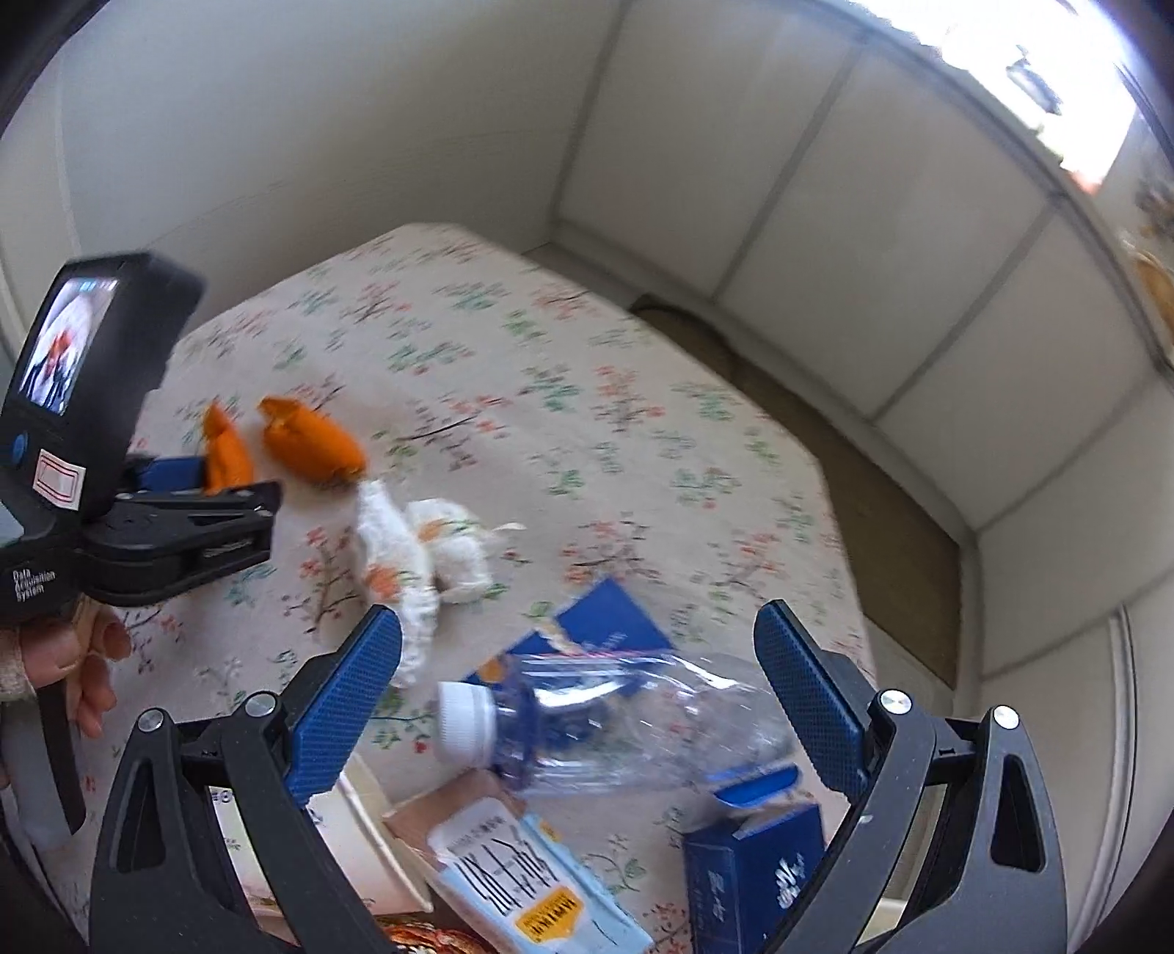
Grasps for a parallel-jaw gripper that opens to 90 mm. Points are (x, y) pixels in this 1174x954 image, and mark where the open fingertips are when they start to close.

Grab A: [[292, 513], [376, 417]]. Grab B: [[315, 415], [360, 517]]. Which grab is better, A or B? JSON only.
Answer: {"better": "A", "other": "finger_hits_object"}

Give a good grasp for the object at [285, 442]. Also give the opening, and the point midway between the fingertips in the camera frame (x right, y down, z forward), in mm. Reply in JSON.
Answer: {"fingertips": [[262, 492], [355, 404]], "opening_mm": 76, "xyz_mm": [-150, -22, 219]}

